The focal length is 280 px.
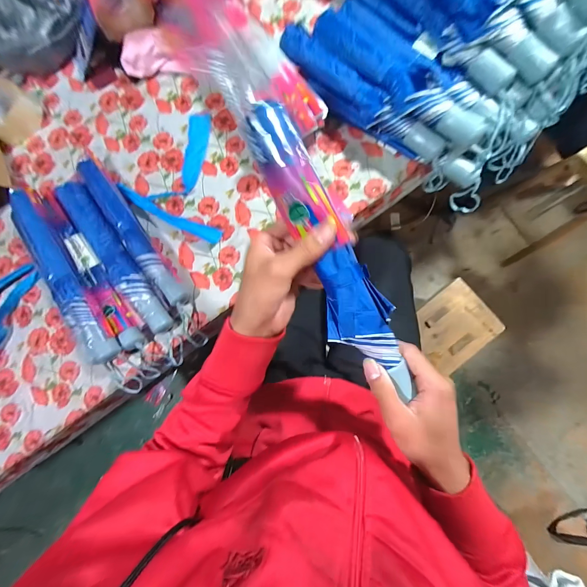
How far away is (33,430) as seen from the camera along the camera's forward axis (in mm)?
493

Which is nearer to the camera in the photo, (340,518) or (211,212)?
(340,518)

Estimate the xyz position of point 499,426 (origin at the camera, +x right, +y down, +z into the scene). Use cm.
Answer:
(81.8, 52.8, 109.5)

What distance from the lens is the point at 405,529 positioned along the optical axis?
216mm

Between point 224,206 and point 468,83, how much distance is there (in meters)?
0.441

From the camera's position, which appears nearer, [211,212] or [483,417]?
[211,212]

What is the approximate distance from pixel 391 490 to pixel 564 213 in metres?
1.465

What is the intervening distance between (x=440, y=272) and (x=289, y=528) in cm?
115.6

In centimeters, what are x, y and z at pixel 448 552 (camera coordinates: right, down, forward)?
(12.1, 20.3, 21.5)

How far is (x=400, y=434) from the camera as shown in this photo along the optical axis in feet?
0.882

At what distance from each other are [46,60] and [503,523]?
3.402 ft

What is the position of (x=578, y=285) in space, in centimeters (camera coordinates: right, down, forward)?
(114.2, -3.2, 110.3)

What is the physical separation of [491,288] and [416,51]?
0.976 m

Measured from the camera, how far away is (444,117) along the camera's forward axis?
16.20 inches

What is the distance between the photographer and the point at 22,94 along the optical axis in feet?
1.797

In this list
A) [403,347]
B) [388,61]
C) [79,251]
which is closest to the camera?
[403,347]

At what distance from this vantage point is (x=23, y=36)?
1.725 feet

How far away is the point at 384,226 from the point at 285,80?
878 millimetres

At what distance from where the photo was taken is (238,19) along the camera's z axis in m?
0.474

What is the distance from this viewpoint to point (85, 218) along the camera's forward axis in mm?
505

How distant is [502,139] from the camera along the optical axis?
437 mm

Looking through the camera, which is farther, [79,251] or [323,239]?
[79,251]

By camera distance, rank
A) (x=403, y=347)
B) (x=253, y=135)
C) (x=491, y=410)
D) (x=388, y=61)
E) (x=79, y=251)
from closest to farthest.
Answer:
(x=253, y=135) → (x=403, y=347) → (x=388, y=61) → (x=79, y=251) → (x=491, y=410)
